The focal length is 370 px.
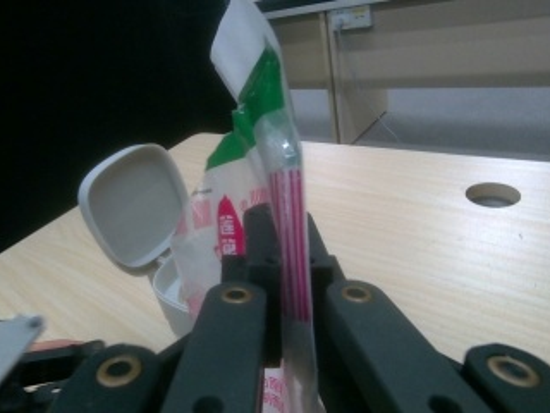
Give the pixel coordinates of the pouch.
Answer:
[286, 184]

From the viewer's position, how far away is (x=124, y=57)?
1.183m

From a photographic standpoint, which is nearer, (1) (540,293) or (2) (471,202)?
(1) (540,293)

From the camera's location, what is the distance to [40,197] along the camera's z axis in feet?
3.266

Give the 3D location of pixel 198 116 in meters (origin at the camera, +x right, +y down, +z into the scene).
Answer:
(-0.304, -0.356, 1.454)

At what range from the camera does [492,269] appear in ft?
1.104

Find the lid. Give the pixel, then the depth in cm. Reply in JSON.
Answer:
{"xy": [133, 207], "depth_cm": 24.3}

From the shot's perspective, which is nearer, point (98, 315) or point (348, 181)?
point (98, 315)

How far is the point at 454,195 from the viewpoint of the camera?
1.418 ft

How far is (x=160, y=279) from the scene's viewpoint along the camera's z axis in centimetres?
24.1

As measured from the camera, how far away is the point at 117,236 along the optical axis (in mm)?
235

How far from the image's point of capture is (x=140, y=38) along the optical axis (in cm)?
122.8

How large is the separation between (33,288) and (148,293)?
165 millimetres

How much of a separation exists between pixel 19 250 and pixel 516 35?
5.284 feet

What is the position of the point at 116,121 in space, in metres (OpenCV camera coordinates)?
(-0.515, -0.276, 1.164)

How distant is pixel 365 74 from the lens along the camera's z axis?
1.711 meters

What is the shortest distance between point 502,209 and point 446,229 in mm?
65

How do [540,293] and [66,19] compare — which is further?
[66,19]

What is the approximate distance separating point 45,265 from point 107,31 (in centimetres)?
94.7
